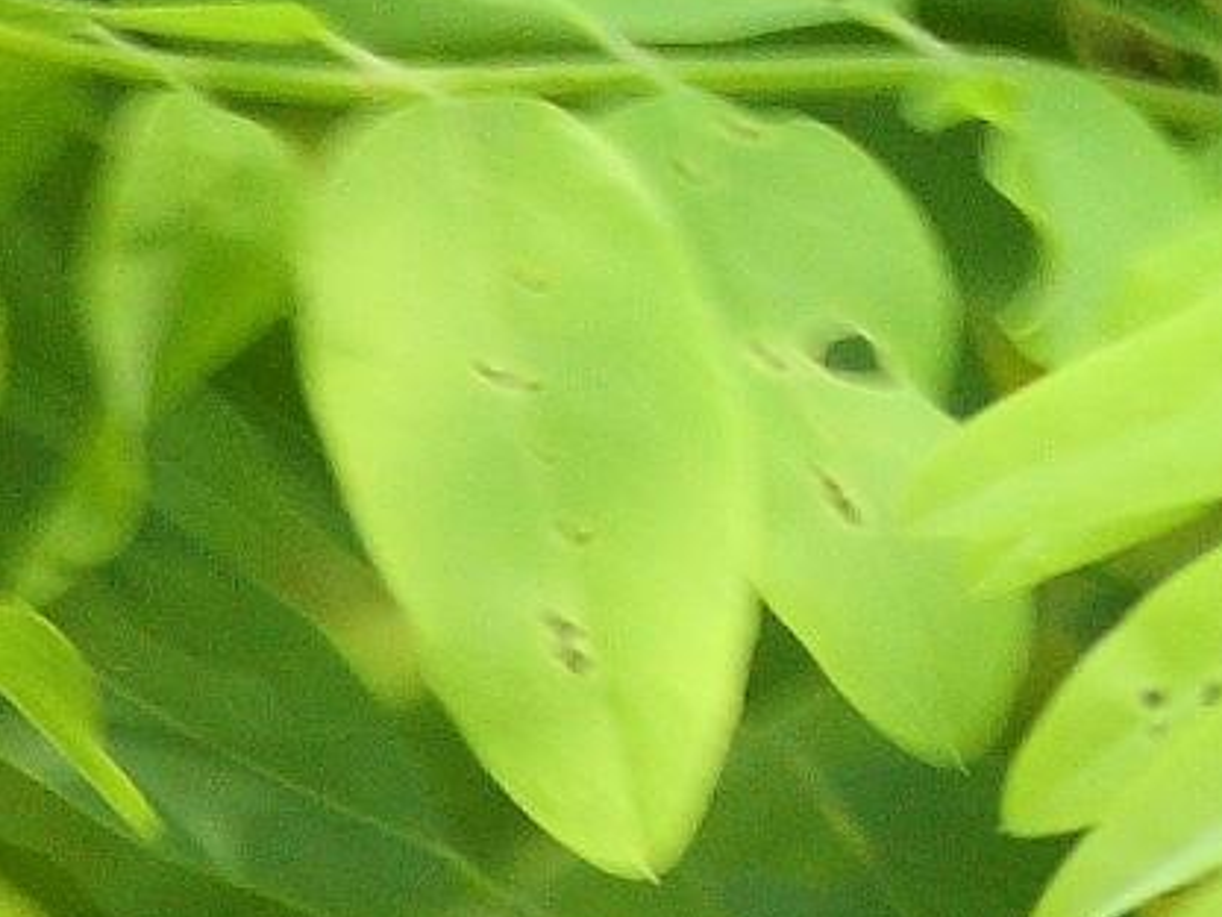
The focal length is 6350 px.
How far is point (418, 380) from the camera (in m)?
0.23
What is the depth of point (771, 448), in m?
0.24
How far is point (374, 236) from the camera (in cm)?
23.7
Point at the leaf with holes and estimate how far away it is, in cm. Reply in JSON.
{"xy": [541, 457], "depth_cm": 23.3}
